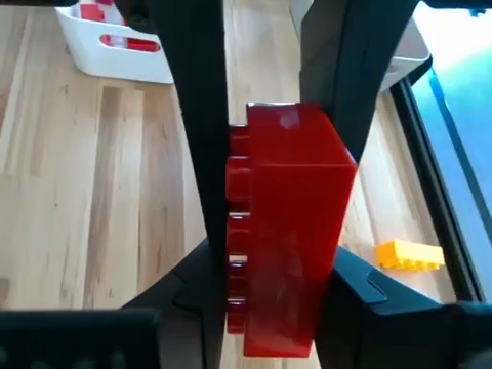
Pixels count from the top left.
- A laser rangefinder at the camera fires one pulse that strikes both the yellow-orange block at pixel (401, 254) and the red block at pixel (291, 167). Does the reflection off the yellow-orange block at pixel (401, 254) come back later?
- yes
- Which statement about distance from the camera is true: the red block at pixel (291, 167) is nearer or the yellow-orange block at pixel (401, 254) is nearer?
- the red block is nearer
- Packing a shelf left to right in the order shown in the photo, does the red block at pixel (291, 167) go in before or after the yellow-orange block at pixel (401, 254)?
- before
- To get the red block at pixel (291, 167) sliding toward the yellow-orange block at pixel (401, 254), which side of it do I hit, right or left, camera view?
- left
